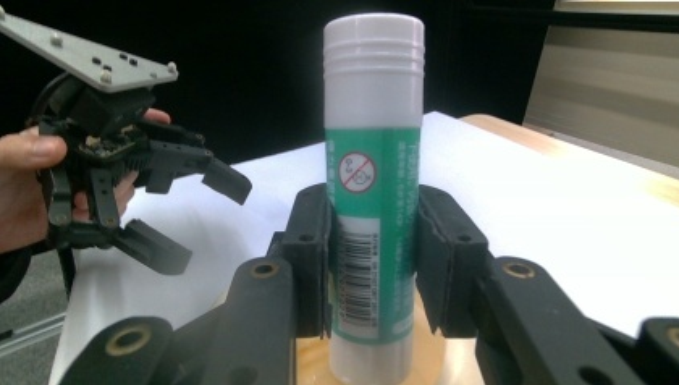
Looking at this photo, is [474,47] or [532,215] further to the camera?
[474,47]

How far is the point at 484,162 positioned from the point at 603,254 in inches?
6.63

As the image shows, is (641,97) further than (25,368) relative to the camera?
Yes

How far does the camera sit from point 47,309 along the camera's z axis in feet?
3.908

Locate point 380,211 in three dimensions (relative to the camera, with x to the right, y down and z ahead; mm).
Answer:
(10, 5, 88)

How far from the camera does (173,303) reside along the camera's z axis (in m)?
0.262

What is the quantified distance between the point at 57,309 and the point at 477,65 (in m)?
1.669

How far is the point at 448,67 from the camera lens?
3.919ft

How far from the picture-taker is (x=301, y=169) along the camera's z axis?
438 mm

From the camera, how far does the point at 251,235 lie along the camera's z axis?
1.074 ft

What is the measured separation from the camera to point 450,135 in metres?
0.491

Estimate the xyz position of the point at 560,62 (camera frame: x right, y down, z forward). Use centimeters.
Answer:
(90.7, -53.5, 142.9)

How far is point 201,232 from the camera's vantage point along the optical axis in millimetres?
339

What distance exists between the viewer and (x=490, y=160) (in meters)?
0.417

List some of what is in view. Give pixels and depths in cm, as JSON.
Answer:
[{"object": "white glue stick", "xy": [374, 160], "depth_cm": 8.5}]

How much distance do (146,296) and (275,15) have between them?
67.1 cm

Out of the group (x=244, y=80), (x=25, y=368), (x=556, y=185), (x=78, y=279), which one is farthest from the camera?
(x=25, y=368)

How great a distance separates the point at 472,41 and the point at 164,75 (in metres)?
1.200
